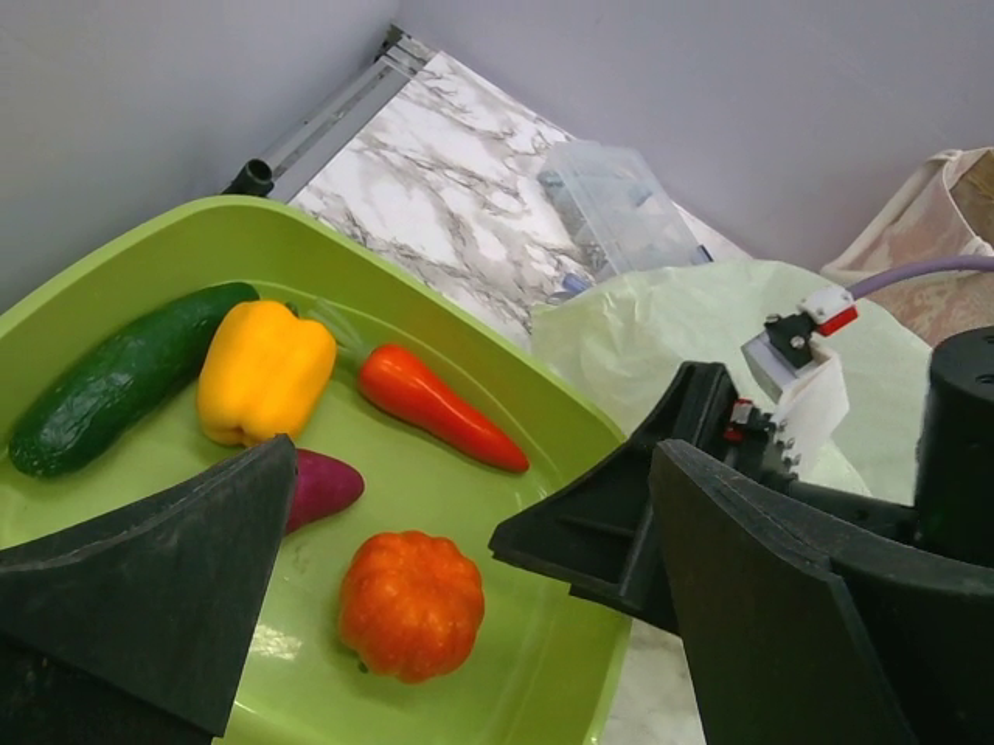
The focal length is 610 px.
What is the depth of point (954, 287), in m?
0.487
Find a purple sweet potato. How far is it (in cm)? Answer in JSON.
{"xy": [330, 485], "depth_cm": 35.4}
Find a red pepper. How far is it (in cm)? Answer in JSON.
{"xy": [398, 384], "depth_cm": 41.3}
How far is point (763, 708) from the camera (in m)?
0.089
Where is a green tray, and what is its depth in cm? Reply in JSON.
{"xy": [536, 683], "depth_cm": 36.3}
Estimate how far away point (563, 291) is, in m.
0.593
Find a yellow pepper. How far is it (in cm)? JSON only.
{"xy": [271, 360], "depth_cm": 34.3}
